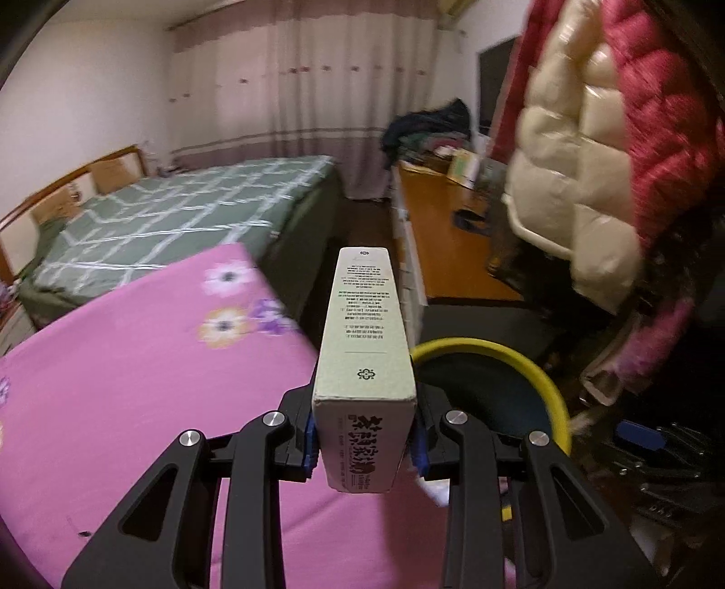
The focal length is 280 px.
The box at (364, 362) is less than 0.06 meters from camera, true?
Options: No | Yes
No
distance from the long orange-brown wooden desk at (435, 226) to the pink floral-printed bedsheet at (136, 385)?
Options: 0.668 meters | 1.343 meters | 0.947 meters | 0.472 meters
0.947 meters
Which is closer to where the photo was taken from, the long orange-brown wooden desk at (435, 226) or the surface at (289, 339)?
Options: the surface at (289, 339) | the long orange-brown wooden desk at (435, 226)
the surface at (289, 339)
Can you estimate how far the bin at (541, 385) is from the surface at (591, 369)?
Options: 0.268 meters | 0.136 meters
0.136 meters
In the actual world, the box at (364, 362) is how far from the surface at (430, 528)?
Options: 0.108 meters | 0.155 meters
0.155 meters
